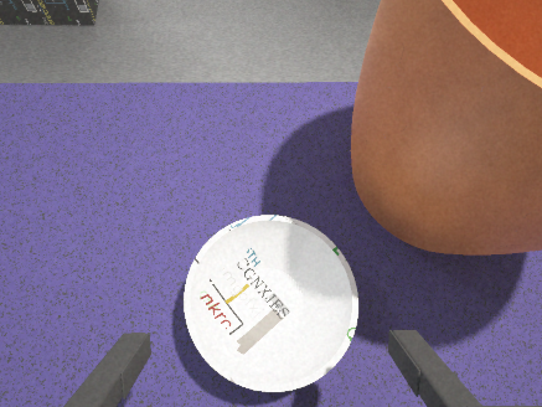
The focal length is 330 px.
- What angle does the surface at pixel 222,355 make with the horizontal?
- 56 deg
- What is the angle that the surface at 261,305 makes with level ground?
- 0 deg
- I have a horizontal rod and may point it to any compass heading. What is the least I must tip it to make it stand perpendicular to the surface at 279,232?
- 35 deg
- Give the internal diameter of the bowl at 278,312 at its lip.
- 9 centimeters
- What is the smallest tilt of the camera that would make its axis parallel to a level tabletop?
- 63 deg
